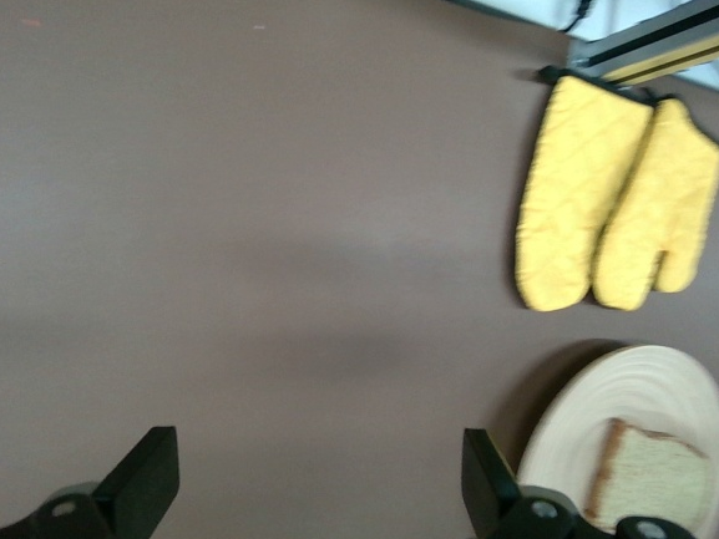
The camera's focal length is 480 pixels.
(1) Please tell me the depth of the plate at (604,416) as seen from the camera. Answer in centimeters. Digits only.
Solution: 53.3
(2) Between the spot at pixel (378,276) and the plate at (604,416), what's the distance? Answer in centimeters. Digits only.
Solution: 31.6
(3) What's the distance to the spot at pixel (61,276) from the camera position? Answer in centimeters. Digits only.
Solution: 33.6
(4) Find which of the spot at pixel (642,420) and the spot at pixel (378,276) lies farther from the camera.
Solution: spot at pixel (642,420)
